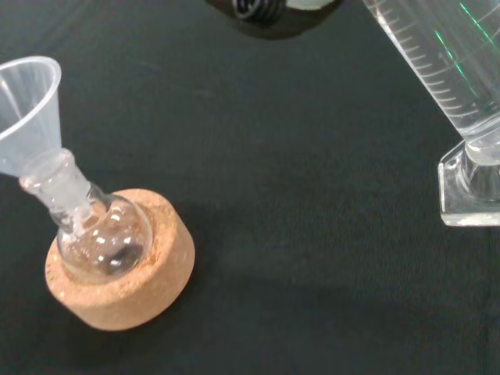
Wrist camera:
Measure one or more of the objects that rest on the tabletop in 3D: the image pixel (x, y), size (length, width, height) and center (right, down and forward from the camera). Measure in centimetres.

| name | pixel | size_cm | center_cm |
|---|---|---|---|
| cork ring stand | [130, 301] | [7.7, 6.2, 3.6] | [-7.0, 4.5, 27.5] |

